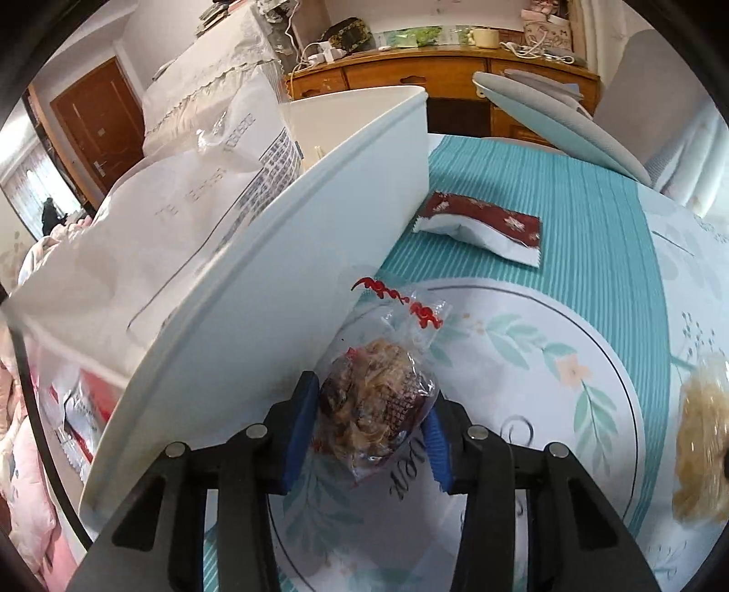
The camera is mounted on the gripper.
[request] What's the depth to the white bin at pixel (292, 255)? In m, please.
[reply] 0.093 m
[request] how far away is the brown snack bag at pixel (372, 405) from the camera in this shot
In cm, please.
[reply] 9.0 cm
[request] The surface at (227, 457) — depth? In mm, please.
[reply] 62 mm
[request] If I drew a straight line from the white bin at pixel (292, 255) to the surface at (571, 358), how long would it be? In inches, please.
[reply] 4.8 in
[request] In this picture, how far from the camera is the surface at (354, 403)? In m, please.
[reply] 0.093 m
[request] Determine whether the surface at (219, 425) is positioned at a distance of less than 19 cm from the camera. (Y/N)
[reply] Y
